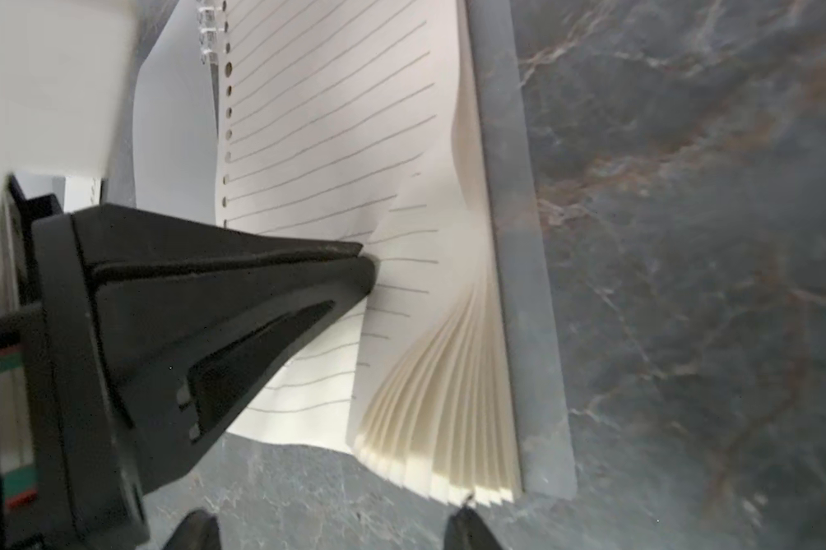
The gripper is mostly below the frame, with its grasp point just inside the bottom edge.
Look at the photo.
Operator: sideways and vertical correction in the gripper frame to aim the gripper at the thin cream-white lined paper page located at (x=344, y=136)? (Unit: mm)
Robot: Right by 3 mm; up by 29 mm.
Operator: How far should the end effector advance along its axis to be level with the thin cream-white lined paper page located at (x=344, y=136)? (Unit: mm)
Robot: 115 mm.
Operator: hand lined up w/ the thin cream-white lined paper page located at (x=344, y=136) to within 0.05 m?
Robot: Yes.
